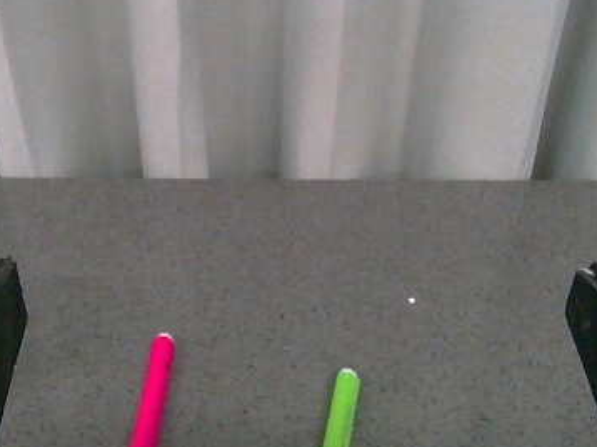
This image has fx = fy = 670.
Asked which side of the pink pen at <160, 359> the green pen at <347, 387> is on, which answer would be a lie, right or left?
[A] left
[B] right
Answer:
[A]
Is it wrong to say the green pen at <347, 387> isn't to the left of the pink pen at <160, 359>?
[A] no
[B] yes
Answer:
[A]
